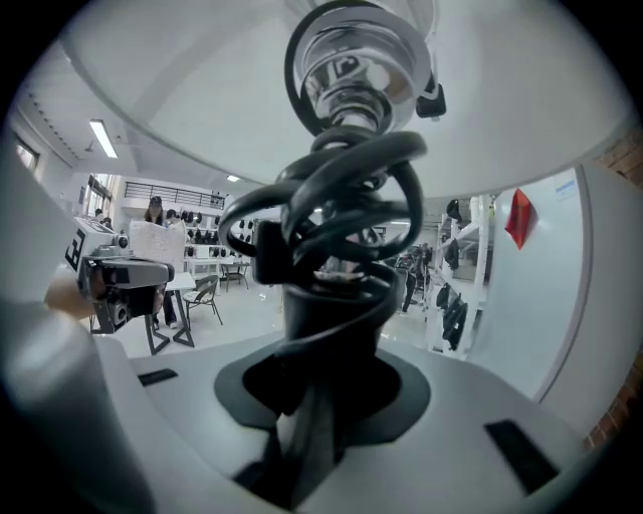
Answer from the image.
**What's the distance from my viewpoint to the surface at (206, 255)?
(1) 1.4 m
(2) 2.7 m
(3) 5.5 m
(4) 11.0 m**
(2) 2.7 m

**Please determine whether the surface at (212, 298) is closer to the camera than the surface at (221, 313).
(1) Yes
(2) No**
(1) Yes

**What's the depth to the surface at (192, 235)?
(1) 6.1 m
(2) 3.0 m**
(2) 3.0 m

